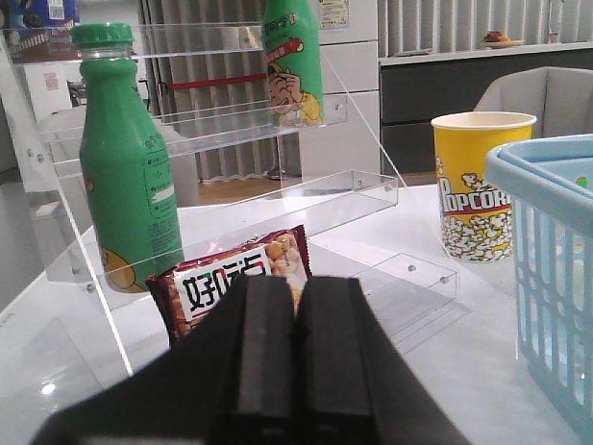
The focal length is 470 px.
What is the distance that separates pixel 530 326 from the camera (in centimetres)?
38.5

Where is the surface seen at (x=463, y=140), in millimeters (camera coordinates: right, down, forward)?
(197, -96, 554)

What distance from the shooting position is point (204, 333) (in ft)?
0.291

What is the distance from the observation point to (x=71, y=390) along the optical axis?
0.440 m

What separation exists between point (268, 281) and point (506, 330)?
42.3cm

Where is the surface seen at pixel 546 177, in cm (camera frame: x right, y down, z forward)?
(15.8, -2.9, 29.9)

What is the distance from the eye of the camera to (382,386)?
0.077 m

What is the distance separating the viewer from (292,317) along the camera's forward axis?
4.04 inches

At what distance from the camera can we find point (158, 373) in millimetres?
75

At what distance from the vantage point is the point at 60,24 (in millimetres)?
433

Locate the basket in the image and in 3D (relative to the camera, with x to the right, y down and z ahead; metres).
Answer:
(556, 234), at (0.171, 0.008, 0.311)

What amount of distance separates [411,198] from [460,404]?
1.747 ft

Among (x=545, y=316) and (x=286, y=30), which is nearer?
(x=545, y=316)

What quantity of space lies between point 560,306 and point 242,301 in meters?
0.303

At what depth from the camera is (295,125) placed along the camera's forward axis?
21.16 inches

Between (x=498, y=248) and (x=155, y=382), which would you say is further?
(x=498, y=248)

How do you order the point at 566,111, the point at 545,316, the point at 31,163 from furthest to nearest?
the point at 566,111 → the point at 31,163 → the point at 545,316

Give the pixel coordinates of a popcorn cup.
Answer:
(480,181)

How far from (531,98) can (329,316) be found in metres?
1.836
